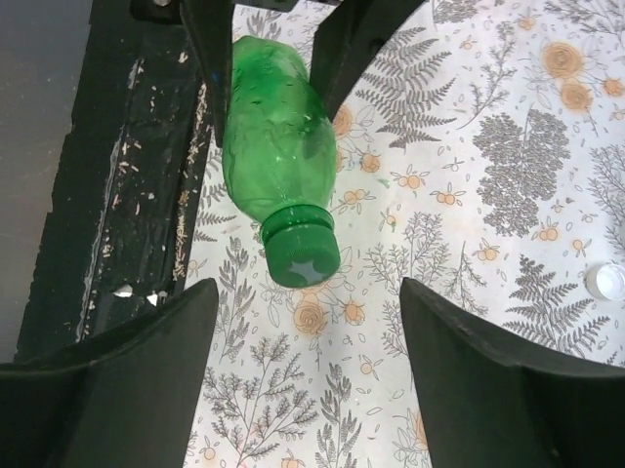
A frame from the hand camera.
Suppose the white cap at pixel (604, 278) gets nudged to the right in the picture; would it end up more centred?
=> No
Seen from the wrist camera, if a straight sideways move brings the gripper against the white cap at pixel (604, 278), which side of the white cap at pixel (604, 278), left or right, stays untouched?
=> Right
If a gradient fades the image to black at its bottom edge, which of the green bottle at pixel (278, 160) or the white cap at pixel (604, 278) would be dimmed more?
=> The white cap
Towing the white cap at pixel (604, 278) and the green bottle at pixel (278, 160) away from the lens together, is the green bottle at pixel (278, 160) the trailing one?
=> Yes
